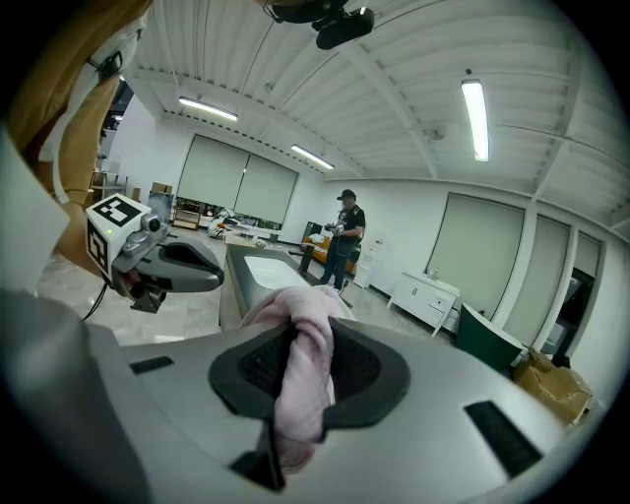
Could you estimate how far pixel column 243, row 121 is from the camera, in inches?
106.7 in
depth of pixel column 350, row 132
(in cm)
231.8 cm
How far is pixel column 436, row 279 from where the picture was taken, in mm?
2320 mm
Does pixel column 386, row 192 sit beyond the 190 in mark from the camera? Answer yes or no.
no
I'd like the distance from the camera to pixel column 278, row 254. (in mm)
1185 mm
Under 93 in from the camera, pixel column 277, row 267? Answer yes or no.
yes
